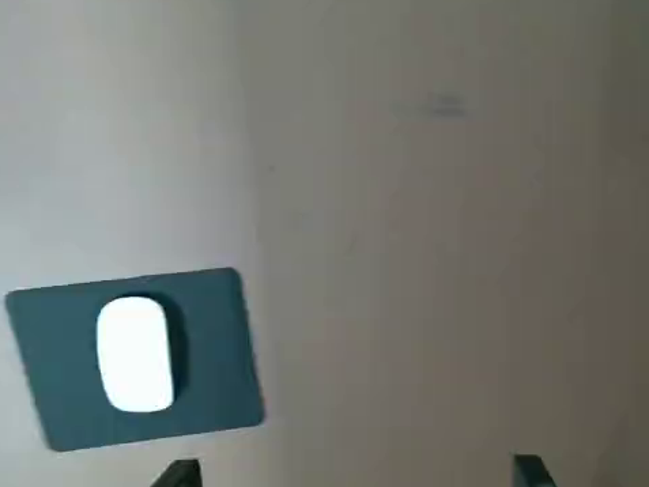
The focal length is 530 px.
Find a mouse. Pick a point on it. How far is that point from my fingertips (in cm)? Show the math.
Where the fingertips would meet: pixel (362, 461), depth ≈ 15.6 cm
Mouse: pixel (134, 355), depth ≈ 47.7 cm
Ahead = object depth − fingertip depth = 47.7 − 15.6 = 32.1 cm
Right of the fingertips ≈ -22.5 cm
Down from the fingertips ≈ 1.7 cm
Total distance = √(ahead² + right² + down²) = √(32.1² + (-22.5)² + 1.7²) = 39.2 cm
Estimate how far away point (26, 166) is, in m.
0.44
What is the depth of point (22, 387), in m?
0.49
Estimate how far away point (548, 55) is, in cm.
46.9
